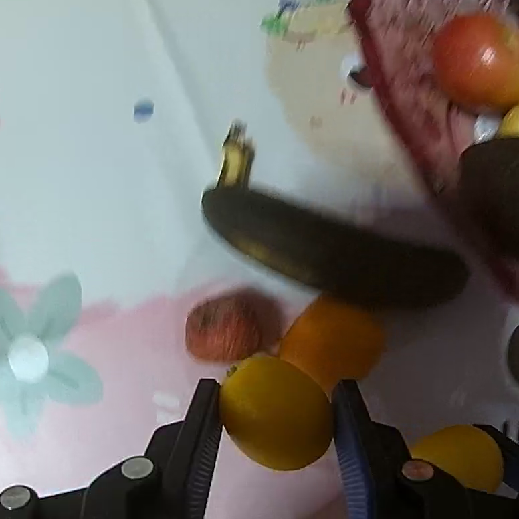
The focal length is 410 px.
Would pushing the small brown rough-skinned fruit at x=223, y=332 toward the dark long fruit at x=364, y=268 send it rightward in this image?
yes
Poking the dark long fruit at x=364, y=268 so it moves toward the image's vertical centre line: right or left side?
right
